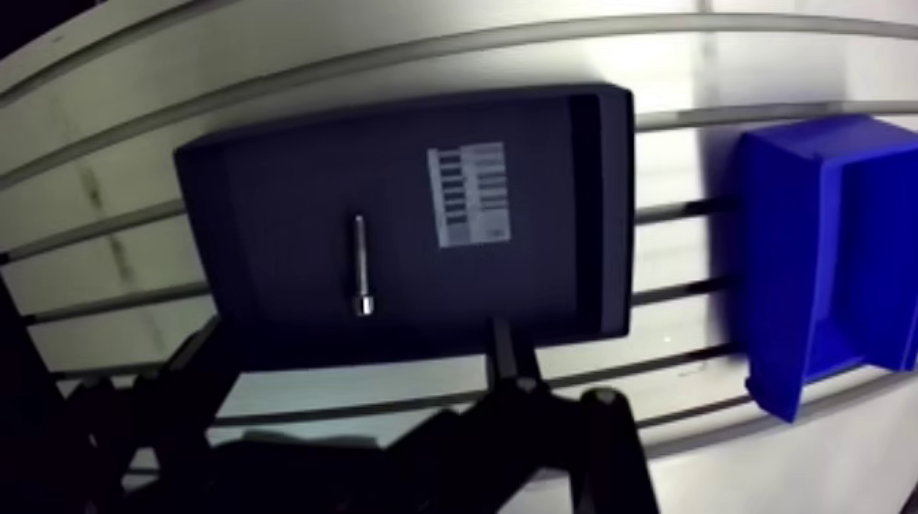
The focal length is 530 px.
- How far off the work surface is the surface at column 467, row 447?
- 17.4 centimetres
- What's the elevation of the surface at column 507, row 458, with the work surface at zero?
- 16.7 centimetres
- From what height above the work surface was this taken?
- 24.8 centimetres
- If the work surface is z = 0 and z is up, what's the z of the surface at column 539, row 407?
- 15.6 centimetres
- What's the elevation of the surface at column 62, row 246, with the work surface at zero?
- 0.0 centimetres
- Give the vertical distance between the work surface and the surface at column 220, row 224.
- 1.7 centimetres
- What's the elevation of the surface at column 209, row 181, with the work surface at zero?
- 1.7 centimetres
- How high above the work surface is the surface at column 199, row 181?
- 2.4 centimetres
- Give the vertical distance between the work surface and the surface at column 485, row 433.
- 16.8 centimetres
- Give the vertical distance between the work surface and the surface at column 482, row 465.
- 17.3 centimetres
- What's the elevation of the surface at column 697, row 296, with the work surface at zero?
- 0.0 centimetres
